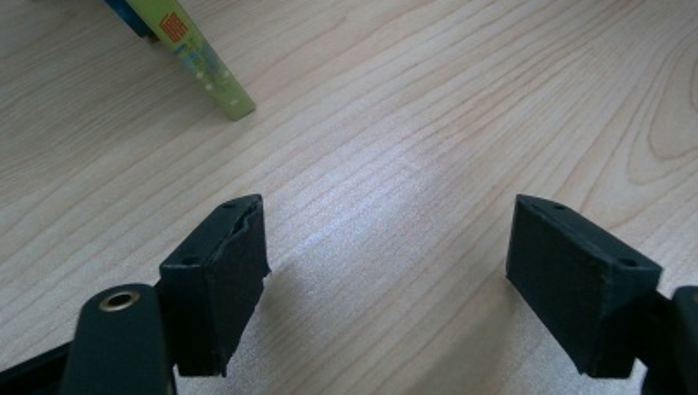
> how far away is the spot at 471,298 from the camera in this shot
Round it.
~10 centimeters
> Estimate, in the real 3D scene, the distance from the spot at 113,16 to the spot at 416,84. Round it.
~15 centimeters
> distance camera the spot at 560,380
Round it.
~9 centimeters
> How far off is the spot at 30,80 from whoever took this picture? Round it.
~16 centimeters
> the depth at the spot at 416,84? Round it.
~15 centimeters
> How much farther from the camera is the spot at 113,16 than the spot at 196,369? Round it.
~11 centimeters
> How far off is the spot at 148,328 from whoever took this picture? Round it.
~6 centimeters
